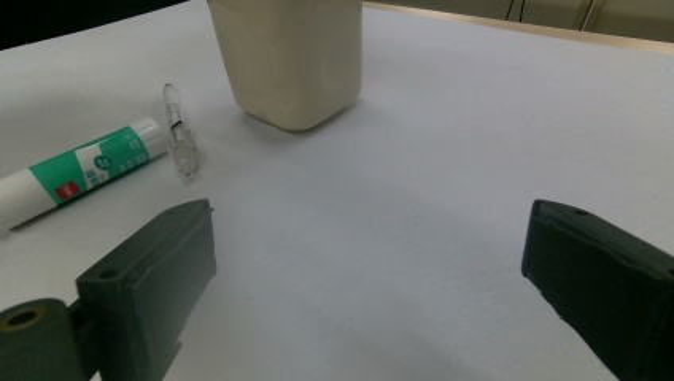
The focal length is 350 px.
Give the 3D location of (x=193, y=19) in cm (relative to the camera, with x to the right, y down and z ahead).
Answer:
(-20.0, -23.8, 47.9)

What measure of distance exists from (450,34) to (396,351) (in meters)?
0.351

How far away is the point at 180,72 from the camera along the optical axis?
34.4 centimetres

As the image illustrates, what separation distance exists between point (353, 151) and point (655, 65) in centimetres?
27.8

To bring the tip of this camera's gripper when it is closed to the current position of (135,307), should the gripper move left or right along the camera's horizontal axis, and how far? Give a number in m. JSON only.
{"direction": "left", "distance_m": 0.040}

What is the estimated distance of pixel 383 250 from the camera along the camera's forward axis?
0.166 m

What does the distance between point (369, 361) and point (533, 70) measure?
0.287m

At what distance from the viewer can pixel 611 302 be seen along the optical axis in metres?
0.070

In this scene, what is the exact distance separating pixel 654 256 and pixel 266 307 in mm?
127

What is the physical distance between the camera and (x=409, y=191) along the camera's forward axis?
0.195 meters

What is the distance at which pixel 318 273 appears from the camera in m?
0.158

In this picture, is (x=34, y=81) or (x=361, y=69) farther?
(x=34, y=81)

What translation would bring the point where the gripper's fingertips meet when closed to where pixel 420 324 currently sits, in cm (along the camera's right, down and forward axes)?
(2.5, 4.7, 2.5)

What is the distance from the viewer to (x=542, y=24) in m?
1.255

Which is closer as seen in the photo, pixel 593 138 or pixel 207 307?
pixel 207 307

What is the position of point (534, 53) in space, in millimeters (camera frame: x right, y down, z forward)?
(188, -130, 325)

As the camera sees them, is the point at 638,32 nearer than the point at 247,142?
No

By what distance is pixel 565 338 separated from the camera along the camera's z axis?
129 millimetres

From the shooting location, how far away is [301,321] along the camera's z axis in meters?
0.141

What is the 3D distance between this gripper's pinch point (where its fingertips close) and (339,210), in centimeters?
7.5

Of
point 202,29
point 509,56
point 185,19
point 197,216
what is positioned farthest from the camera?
point 185,19

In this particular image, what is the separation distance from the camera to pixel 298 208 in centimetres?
19.0

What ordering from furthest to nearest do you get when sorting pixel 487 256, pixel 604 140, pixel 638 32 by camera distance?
1. pixel 638 32
2. pixel 604 140
3. pixel 487 256

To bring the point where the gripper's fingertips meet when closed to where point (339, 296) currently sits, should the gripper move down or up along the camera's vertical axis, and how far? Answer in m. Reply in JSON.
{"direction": "down", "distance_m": 0.039}

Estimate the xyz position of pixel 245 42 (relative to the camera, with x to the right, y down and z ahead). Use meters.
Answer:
(-0.055, -0.090, 0.209)

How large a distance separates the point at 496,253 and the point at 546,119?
134 millimetres

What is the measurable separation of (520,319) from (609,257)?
0.079 m
